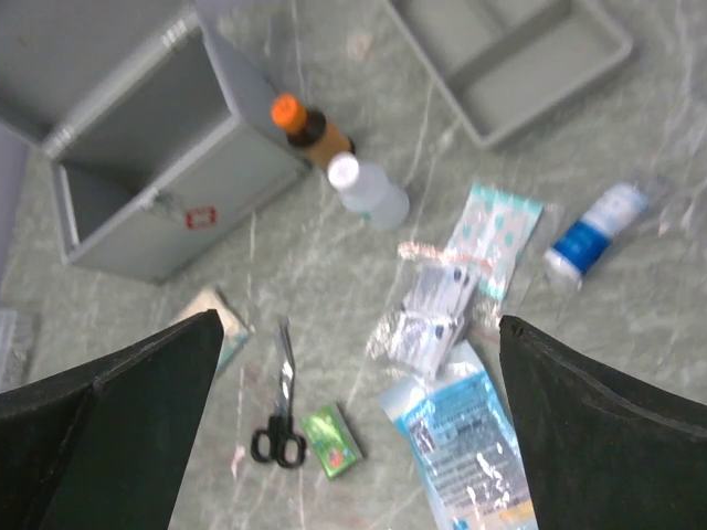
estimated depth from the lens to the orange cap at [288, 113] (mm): 433
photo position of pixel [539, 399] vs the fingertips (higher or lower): lower
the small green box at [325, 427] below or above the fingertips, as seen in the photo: below
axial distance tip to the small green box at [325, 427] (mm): 83
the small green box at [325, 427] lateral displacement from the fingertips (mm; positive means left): +39
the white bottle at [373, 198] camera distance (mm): 408
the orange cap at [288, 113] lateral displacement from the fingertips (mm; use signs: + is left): +73
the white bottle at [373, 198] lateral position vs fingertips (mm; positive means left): -4
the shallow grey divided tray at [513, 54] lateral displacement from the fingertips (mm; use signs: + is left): -137
